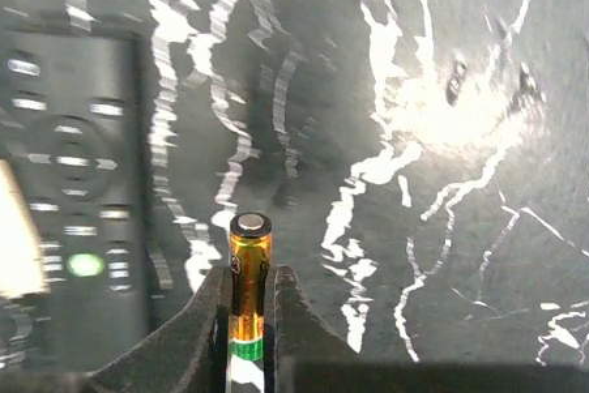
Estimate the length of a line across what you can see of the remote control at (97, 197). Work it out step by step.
Physical size ≈ 3.9 cm
Edges: (28, 202), (144, 194)
Apparent size = √((144 − 28)² + (202 − 194)²) = 116 px
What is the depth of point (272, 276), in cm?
13.3
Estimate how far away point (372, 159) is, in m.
0.190
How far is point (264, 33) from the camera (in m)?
0.173
